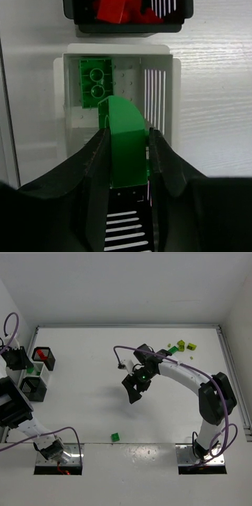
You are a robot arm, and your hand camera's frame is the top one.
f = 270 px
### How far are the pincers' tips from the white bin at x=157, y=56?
7.5 cm

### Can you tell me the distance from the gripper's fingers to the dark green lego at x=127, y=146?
1.0 cm

